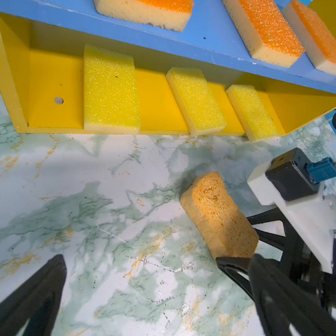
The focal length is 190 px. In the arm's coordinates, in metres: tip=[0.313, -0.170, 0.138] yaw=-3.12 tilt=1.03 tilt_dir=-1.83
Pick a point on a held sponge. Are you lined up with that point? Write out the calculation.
Held sponge: pixel (216, 212)
Spot straight below the gripper: (103, 265)
Error right in the image ≈ 0.129 m
Error up in the image ≈ 0.056 m
Image right, in the arm's axes = (cos(yaw), sin(yaw)) = (cos(-3.12), sin(-3.12)) = (-1.000, -0.022)
Image up, in the arm's axes = (-sin(yaw), cos(yaw)) = (0.022, -1.000)
Move = error right × image right + error up × image up = 0.129 × (-1.000, -0.022) + 0.056 × (0.022, -1.000) = (-0.128, -0.059) m
New position = tip + move = (0.313, -0.170) + (-0.128, -0.059) = (0.185, -0.229) m
Length of the move = √((-0.128)² + (-0.059)²) = 0.141 m
Lined up (within 0.02 m)? 0.141 ≥ 0.02, so no
